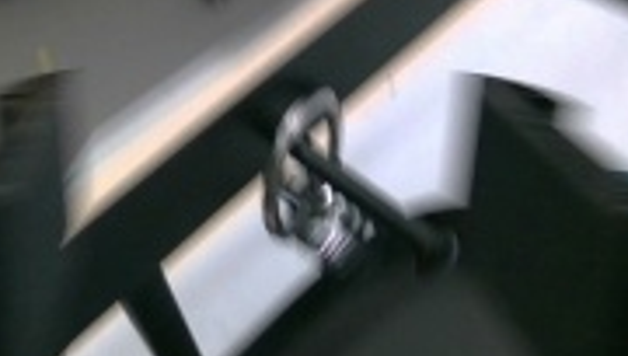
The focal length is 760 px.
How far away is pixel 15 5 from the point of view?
138.5cm

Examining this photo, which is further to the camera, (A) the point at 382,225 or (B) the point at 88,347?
(B) the point at 88,347

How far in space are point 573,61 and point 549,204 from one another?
0.318 meters

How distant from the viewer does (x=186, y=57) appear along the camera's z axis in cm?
127.8

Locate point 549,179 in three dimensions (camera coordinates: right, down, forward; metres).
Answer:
(0.024, 0.000, 0.084)

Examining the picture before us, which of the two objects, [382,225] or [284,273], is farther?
[284,273]

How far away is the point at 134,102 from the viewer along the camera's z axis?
4.057 feet

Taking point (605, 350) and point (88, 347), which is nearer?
point (605, 350)

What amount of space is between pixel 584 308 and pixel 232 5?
1306 mm

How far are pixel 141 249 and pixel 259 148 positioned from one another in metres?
0.030

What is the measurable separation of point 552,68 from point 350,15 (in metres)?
0.259

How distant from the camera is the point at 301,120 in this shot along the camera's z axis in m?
0.145

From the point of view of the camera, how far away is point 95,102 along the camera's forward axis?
48.88 inches

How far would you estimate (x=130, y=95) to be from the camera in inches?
49.03

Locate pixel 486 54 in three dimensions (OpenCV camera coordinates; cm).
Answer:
(8.4, -6.2, 38.8)

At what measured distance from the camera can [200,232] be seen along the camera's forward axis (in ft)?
0.485

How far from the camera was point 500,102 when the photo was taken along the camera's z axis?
9.5 cm
